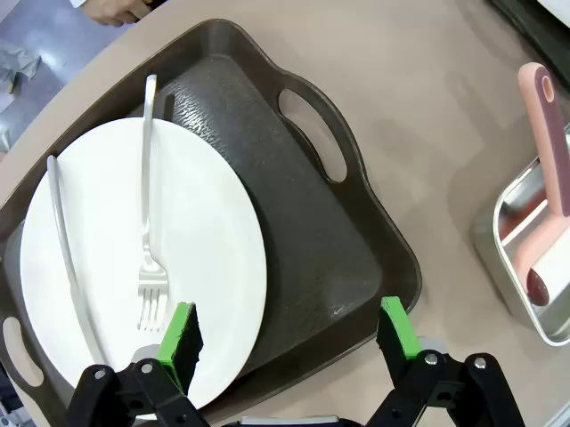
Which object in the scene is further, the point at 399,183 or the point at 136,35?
the point at 136,35

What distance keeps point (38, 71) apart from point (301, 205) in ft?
6.432

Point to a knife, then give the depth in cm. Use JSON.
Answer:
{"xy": [67, 258], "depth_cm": 24.0}

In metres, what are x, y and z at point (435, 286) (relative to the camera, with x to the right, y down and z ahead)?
(0.117, 0.052, 0.227)

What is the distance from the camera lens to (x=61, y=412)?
242mm

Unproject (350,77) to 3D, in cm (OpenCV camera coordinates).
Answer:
(5.6, -11.8, 25.1)

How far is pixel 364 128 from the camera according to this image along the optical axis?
245mm

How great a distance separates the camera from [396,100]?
24.5 cm

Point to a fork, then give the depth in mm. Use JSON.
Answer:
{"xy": [147, 204], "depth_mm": 239}

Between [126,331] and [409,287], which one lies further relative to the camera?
[126,331]

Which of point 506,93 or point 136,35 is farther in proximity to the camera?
point 136,35

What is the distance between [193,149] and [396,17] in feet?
0.735

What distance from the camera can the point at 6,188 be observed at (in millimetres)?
292

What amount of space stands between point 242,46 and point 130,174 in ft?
0.470

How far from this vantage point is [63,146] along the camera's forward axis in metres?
0.254

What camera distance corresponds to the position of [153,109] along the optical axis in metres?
0.266

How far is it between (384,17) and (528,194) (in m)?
0.207

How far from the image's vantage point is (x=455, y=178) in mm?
233

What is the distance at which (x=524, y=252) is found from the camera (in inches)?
6.91

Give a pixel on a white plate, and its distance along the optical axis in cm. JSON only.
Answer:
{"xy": [179, 241], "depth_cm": 23.6}
